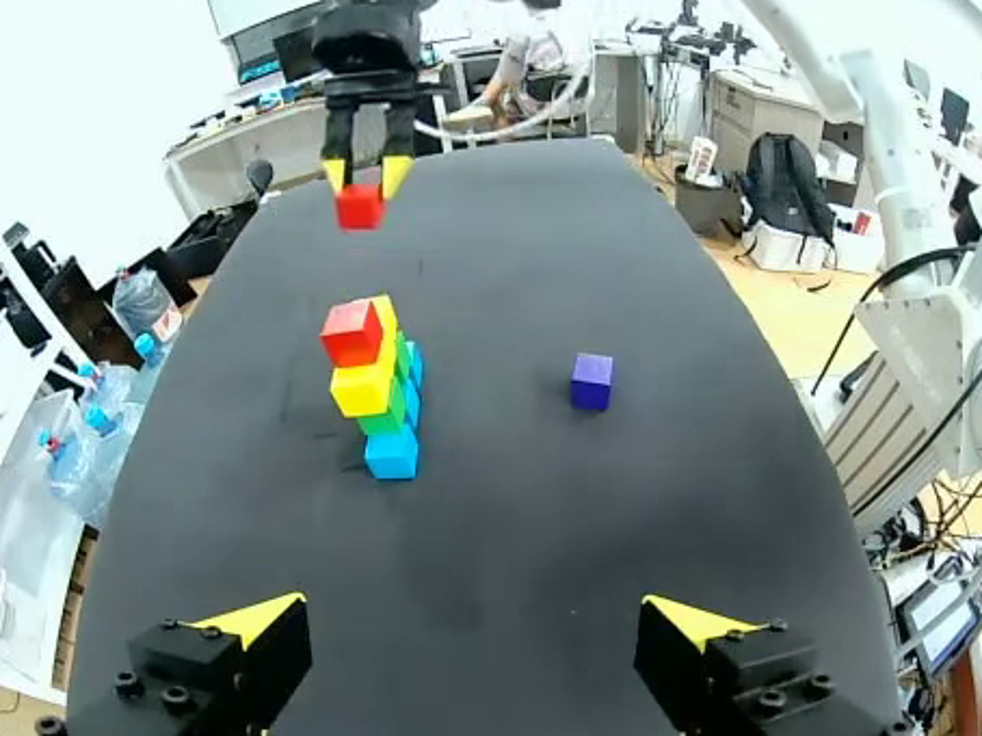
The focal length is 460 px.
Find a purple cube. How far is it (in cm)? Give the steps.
Pixel: (593, 379)
Edges: (591, 356), (591, 412)
Size in pixels = 412 - 356 = 56 px
Real size ≈ 4.4 cm
Depth = focal length · real size / size in pixels = 460 · 4.4 / 56 = 36.1 cm
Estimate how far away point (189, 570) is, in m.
0.315
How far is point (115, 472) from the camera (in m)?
0.965
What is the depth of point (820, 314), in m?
1.379
